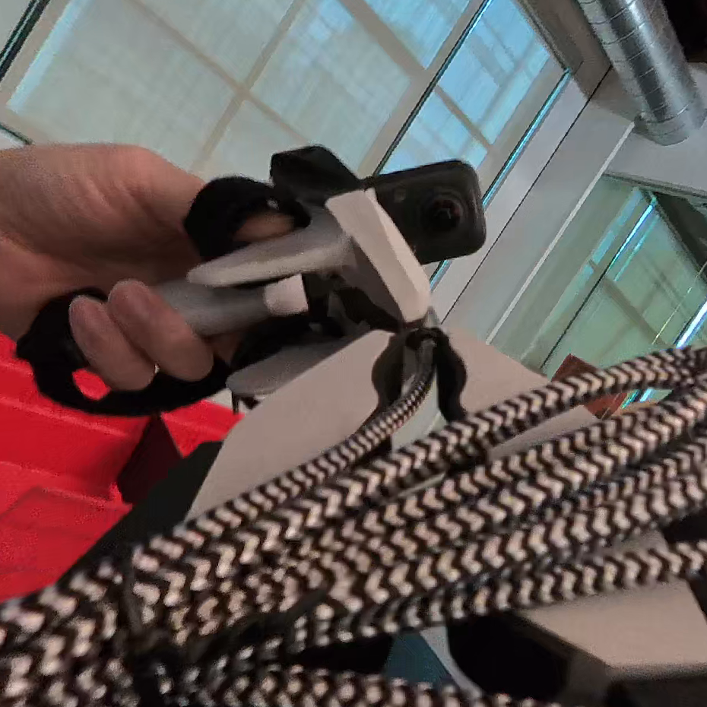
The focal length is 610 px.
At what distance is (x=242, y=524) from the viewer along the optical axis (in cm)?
7.7

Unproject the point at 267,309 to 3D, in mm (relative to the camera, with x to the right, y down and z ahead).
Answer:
(-30, -16, 228)

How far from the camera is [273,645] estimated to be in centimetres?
6.7

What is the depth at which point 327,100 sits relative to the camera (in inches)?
121.41

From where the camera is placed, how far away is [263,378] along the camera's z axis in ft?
0.646

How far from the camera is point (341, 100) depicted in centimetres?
312.0

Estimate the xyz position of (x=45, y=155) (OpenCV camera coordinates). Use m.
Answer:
(-0.101, -0.066, 0.223)

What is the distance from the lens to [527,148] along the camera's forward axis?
364.4cm

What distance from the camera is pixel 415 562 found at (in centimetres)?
6.2

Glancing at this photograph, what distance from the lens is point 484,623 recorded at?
0.068 m

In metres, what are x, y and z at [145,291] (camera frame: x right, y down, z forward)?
(-0.068, -0.020, 0.216)

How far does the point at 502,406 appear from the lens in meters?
0.082

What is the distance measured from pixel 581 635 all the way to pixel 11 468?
0.536m
